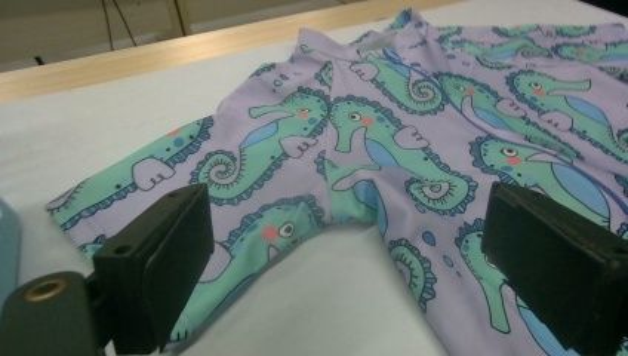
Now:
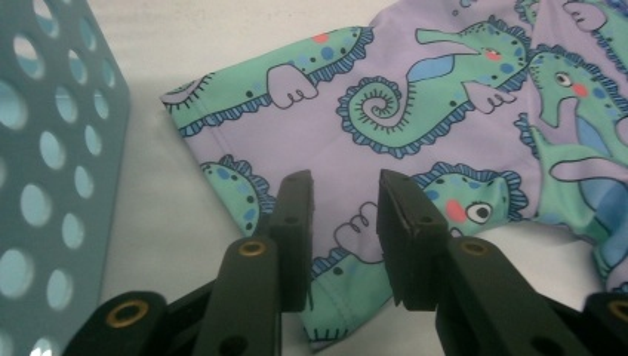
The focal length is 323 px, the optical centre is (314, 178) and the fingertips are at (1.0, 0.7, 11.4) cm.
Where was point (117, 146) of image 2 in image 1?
[11, 261]
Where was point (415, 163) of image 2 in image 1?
[247, 206]
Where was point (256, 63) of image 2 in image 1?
[123, 163]
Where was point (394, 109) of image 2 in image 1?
[232, 169]
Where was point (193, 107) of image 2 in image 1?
[71, 207]
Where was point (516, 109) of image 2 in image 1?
[318, 148]
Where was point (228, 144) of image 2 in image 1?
[101, 227]
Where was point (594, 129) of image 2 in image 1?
[379, 144]
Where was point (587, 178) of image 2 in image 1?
[354, 184]
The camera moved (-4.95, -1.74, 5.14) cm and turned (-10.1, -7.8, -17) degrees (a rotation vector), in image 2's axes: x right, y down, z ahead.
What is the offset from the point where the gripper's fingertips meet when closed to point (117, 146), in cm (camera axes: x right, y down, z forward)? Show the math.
Same point in image 1: (11, 261)
Lens distortion: small
Corrected for the turn = (11, 261) rotated by (10.1, 7.8, 17) degrees = (84, 122)
Disparity in x = 84 − 117 = -33 px
Pixels from centre = 84 − 314 = -230 px
Depth = (focal length × move right − pixels from centre × move ahead) / disparity = (323 × (-4.95) − (-230) × 5.14) / (-33) = (-1598.85 − (-1182.2)) / (-33) = -416.65 / (-33) = 12.6 cm
Right of the camera = (x − centre x) × depth / focal length = (117 − 314) × 12.6 / 323 = -7.7 cm
Down from the camera = (y − centre y) × depth / focal length = (146 − 178) × 12.6 / 323 = -1.2 cm
Offset = (right, down, depth) − fingertips = (-7.7, -1.2, 12.6) − (1.0, 0.7, 11.4) = (-8.7, -1.9, 1.2) cm
Between the fingers? no
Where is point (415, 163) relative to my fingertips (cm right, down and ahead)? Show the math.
Same point in image 1: (247, 206)
Lens distortion: small
Corrected for the turn = (247, 206) rotated by (10.1, 7.8, 17) degrees = (294, 136)
Disparity in x = 294 − 415 = -121 px
Pixels from centre = 294 − 314 = -20 px
Depth = (focal length × move right − pixels from centre × move ahead) / disparity = (323 × (-4.95) − (-20) × 5.14) / (-121) = (-1598.85 − (-102.8)) / (-121) = -1496.05 / (-121) = 12.4 cm
Right of the camera = (x − centre x) × depth / focal length = (415 − 314) × 12.4 / 323 = 3.9 cm
Down from the camera = (y − centre y) × depth / focal length = (163 − 178) × 12.4 / 323 = -0.6 cm
Offset = (right, down, depth) − fingertips = (3.9, -0.6, 12.4) − (1.0, 0.7, 11.4) = (2.9, -1.3, 1.0) cm
Between the fingers? maybe
